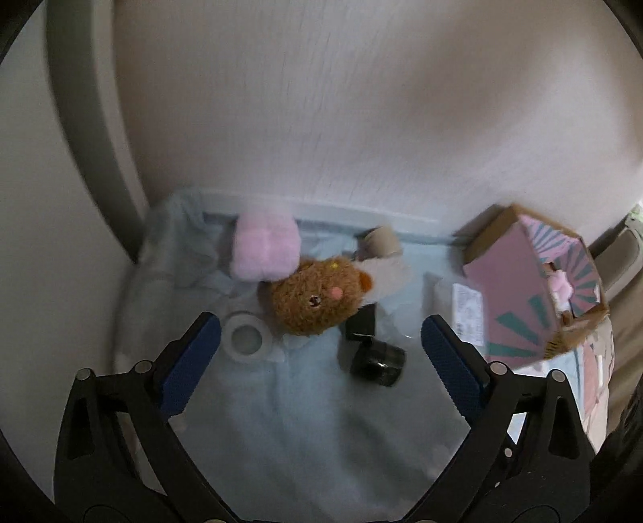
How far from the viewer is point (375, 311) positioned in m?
0.20

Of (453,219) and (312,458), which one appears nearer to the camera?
(312,458)

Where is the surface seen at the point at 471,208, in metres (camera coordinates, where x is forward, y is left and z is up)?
(0.240, -0.175, 0.056)

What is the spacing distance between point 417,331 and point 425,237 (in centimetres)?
11.2

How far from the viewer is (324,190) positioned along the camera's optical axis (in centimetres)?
21.8

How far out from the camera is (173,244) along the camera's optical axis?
0.17 metres

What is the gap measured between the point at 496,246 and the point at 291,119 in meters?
0.25

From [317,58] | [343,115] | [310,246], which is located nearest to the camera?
[317,58]

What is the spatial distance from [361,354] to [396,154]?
0.16 meters

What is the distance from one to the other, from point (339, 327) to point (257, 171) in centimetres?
14.5

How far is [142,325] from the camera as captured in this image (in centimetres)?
13.2

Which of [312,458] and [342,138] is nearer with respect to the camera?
[312,458]

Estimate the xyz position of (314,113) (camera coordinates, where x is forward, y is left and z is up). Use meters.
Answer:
(0.158, 0.003, 0.105)

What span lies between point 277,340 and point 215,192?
136 millimetres

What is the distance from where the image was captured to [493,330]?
8.18 inches

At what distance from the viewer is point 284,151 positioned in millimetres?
184

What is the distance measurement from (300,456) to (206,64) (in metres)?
0.27

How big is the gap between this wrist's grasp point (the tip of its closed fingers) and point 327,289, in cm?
3.8

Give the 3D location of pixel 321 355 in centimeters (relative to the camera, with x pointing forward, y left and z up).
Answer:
(17.8, -0.2, -7.4)

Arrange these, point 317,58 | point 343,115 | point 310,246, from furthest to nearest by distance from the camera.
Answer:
point 310,246, point 343,115, point 317,58

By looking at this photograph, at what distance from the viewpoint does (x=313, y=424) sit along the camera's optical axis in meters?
0.15

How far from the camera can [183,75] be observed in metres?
0.11

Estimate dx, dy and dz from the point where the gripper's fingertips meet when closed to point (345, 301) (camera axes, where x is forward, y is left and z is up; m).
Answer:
(0.034, -0.018, 0.005)

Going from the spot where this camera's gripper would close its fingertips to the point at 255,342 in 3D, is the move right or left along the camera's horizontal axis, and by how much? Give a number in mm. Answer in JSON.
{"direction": "left", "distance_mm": 46}

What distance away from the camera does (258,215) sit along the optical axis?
7.89 inches

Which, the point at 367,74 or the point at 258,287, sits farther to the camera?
the point at 258,287

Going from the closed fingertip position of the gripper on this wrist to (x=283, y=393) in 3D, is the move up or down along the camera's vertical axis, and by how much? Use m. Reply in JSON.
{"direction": "down", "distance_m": 0.063}
